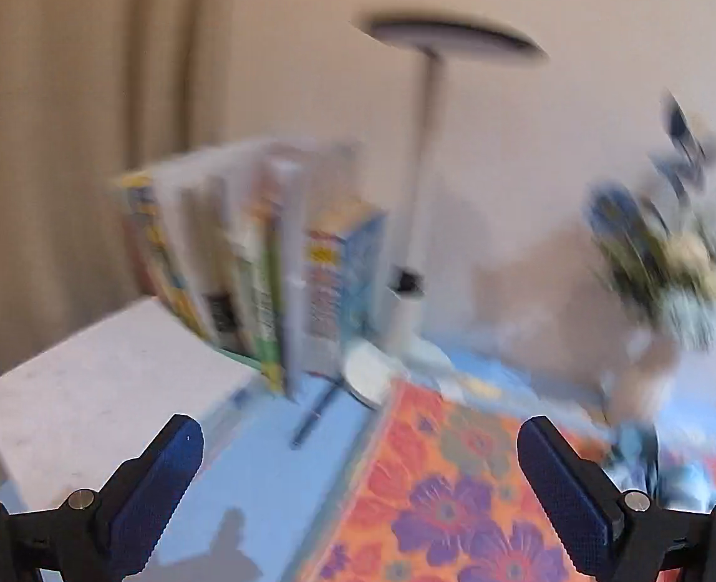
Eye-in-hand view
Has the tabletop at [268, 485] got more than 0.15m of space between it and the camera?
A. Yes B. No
A. Yes

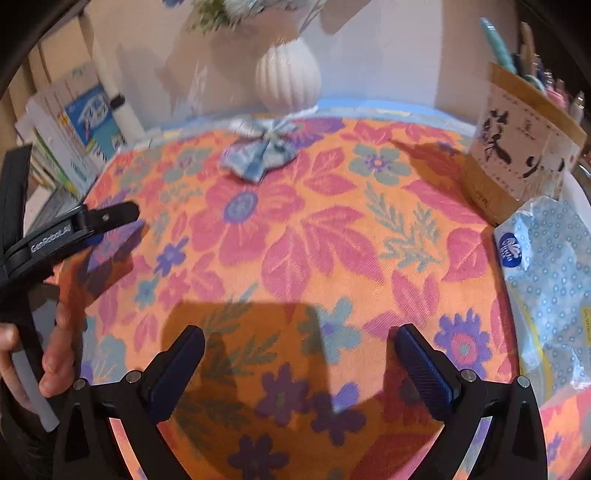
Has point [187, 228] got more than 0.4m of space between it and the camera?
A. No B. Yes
A. No

